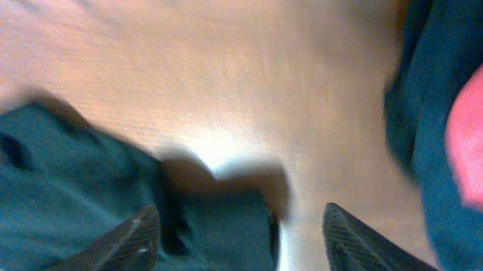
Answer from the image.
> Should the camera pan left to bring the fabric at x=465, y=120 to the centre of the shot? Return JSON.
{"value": "no"}
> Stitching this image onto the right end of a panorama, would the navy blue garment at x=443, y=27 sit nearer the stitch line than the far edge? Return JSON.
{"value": "no"}
